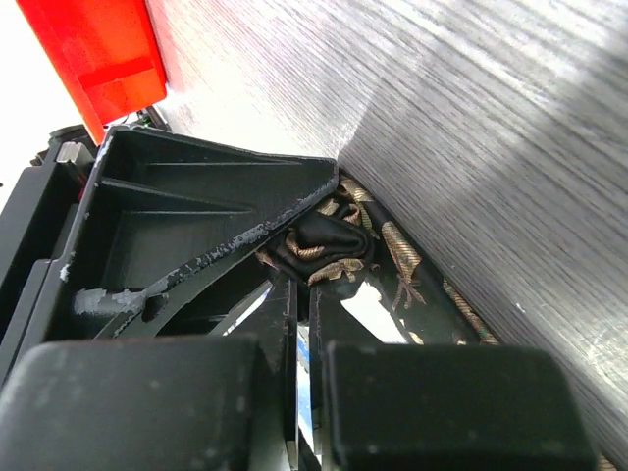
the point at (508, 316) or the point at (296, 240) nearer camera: the point at (508, 316)
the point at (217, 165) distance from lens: 14.5 centimetres
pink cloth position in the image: not in view
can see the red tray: Y
